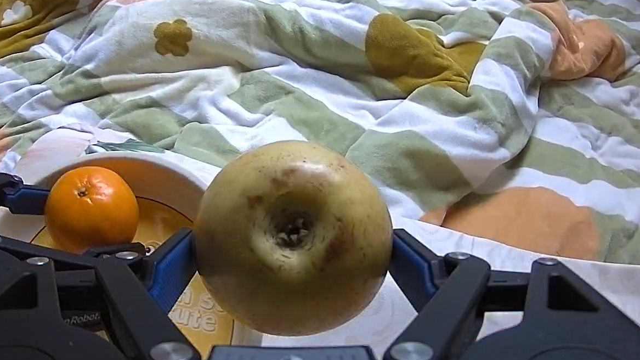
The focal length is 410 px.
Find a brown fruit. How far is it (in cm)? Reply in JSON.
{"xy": [292, 230], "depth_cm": 11.3}
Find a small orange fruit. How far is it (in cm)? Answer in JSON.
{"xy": [91, 210], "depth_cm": 20.4}
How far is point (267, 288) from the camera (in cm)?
10.8
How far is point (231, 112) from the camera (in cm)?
54.3
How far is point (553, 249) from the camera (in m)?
0.352
